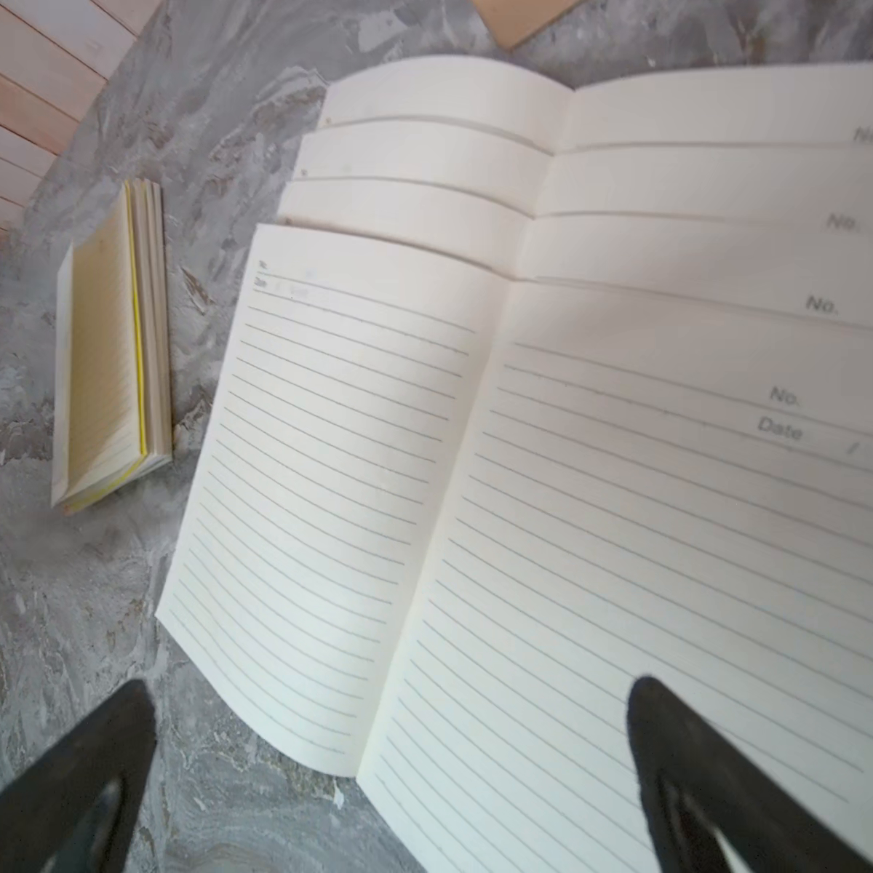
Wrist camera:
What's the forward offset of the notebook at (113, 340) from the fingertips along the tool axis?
286 millimetres
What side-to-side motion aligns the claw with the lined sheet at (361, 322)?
Left: 17 millimetres
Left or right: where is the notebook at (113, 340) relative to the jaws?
Left
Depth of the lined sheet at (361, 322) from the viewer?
221 millimetres
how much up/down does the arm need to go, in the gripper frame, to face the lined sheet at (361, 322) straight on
Up: 30 millimetres
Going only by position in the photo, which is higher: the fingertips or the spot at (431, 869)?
The fingertips
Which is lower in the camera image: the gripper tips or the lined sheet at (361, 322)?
The gripper tips
